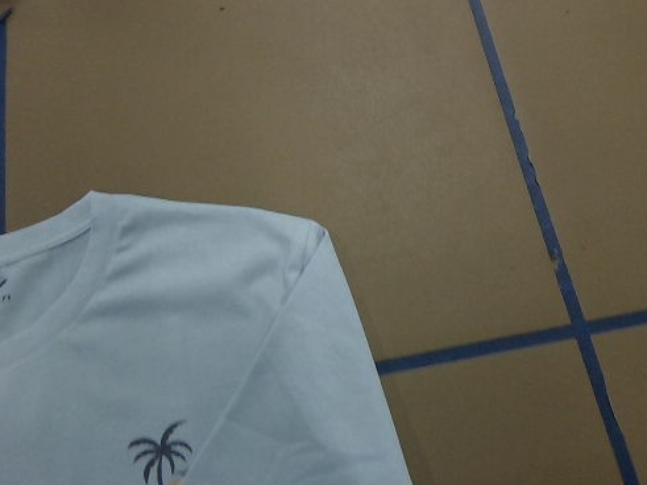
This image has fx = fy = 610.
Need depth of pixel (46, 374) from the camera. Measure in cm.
41.1

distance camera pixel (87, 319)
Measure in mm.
425

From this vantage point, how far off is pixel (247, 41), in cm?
51.4

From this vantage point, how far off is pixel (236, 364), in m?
0.410

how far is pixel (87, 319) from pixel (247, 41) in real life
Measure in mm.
258

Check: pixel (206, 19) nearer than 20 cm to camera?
no

